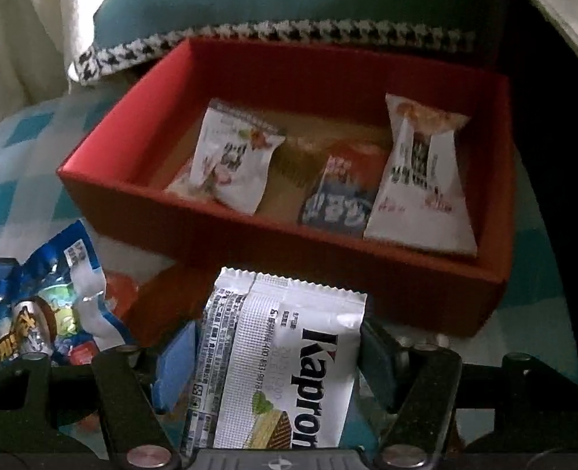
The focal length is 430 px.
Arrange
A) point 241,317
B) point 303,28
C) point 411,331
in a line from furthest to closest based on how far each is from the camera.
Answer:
point 303,28, point 411,331, point 241,317

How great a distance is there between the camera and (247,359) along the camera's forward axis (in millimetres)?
126

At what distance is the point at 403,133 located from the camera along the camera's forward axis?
29.2 centimetres

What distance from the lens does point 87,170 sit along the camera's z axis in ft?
0.942

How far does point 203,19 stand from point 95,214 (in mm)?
197

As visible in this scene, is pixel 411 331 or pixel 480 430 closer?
pixel 480 430

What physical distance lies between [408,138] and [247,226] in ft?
0.461

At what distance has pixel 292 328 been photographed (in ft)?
0.424

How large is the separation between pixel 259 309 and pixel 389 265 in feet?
0.306

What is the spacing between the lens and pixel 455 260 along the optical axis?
0.843 feet

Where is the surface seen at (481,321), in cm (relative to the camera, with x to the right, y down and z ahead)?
(10.5, 4.8, 21.8)

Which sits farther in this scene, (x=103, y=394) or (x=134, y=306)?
(x=134, y=306)

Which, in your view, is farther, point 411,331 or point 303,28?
point 303,28

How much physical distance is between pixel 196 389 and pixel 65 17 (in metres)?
0.344

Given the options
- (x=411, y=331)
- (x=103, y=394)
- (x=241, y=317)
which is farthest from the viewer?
(x=411, y=331)

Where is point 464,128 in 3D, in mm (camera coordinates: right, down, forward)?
(143, -86, 324)

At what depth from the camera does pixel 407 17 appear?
0.336 m

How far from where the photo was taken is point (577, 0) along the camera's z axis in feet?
0.715

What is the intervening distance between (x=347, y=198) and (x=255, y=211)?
2.62 inches

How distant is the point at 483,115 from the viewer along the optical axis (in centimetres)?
30.8

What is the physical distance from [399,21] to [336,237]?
0.239 meters

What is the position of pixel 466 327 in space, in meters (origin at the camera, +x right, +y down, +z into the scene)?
(0.101, 0.053, 0.228)

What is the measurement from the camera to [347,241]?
20.8 centimetres
